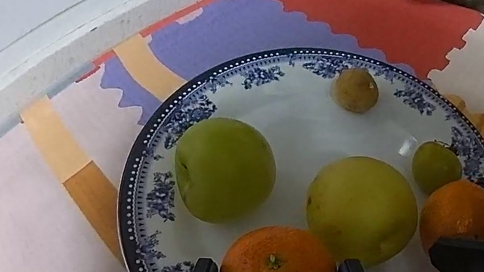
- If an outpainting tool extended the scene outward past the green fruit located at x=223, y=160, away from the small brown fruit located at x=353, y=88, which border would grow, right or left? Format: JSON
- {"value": "left"}
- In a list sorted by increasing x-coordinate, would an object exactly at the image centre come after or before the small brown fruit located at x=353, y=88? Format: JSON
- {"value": "before"}
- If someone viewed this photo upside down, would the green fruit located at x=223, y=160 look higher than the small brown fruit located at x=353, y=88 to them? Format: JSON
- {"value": "yes"}
